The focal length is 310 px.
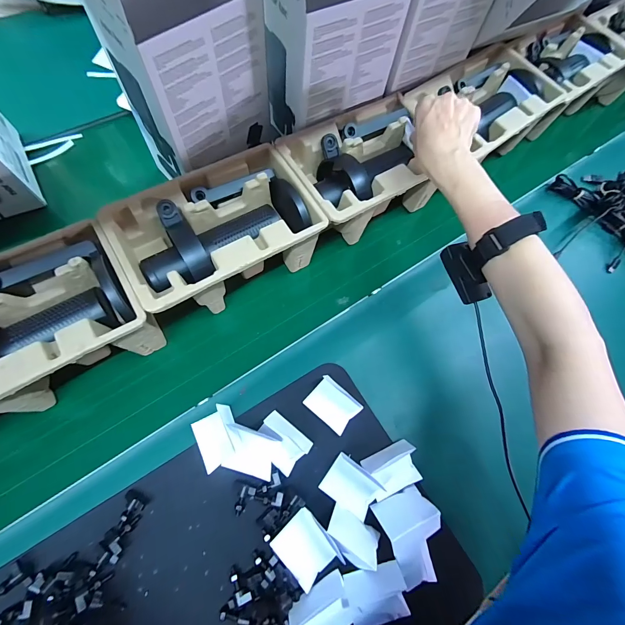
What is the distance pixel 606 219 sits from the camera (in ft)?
1.726

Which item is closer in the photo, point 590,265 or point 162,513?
point 162,513

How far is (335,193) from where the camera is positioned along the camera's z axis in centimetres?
41.6

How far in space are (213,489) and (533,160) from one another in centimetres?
84.4

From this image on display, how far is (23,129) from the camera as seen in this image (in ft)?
2.325

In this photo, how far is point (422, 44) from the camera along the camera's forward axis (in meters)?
0.428

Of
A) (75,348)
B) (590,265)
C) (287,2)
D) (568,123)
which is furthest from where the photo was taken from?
(568,123)

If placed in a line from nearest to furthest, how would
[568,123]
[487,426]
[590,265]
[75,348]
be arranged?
[75,348] → [487,426] → [590,265] → [568,123]

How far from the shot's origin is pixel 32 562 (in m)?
0.312

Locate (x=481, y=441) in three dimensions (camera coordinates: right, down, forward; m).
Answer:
(0.215, 0.164, 0.400)

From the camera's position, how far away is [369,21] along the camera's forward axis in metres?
0.354

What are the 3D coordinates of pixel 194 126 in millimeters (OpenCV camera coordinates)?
(-140, -220, 373)

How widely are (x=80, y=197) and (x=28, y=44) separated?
31.1 cm

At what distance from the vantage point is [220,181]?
0.396m

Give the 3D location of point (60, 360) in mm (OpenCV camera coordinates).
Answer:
(-235, 45, 294)

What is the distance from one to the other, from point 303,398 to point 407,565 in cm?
20.2

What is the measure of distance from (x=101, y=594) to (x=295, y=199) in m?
0.458

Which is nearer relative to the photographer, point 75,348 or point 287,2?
point 75,348

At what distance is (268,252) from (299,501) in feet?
0.903

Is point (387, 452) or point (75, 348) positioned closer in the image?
point (75, 348)

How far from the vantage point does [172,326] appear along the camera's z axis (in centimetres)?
42.2

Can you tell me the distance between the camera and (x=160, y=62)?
29.8 cm

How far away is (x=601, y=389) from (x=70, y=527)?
51.5cm
